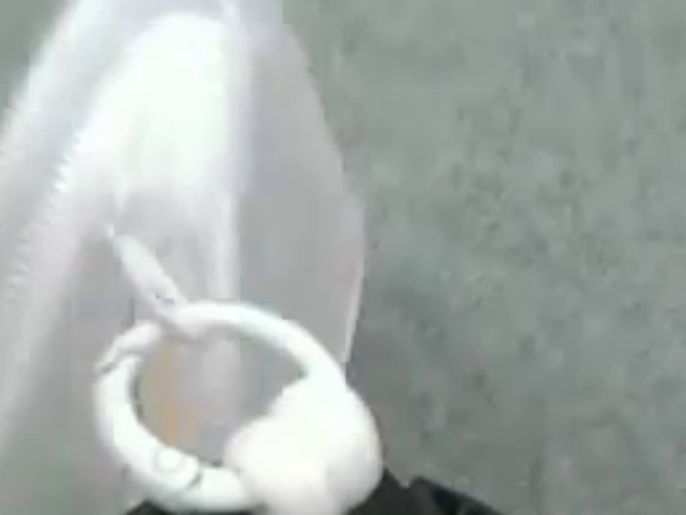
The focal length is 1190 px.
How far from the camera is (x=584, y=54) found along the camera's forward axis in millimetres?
404

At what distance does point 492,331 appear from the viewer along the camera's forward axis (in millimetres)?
368

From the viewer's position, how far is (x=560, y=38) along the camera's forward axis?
0.403m

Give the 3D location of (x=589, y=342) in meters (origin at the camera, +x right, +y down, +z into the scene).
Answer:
(0.078, 0.027, 0.375)

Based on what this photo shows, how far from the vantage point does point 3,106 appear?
0.352 meters

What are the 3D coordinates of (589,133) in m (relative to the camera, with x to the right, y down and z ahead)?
(0.081, -0.041, 0.396)

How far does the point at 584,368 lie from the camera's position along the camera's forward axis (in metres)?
0.372

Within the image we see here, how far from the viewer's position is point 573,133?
0.394 meters

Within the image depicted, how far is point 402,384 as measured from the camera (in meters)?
0.357

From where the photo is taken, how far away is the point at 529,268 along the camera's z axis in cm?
37.7

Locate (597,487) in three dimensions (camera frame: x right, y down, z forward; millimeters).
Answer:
(78, 71, 362)

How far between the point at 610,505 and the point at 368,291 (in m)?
0.100

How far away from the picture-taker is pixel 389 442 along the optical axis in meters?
0.350
